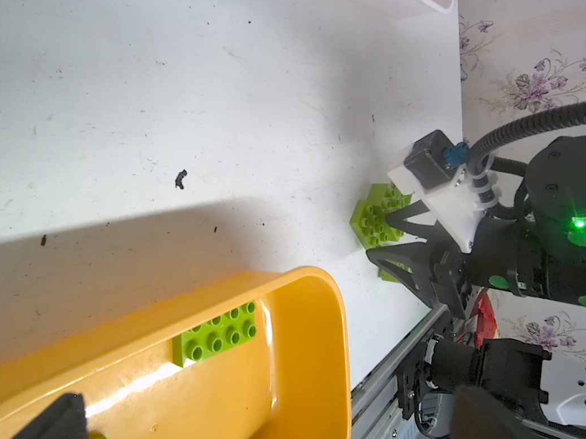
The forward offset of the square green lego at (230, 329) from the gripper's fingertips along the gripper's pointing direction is 13 cm.
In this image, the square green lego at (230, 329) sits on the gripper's left.
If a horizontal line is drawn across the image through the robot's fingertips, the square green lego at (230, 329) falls above it.
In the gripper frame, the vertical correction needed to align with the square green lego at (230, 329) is 10 cm down.
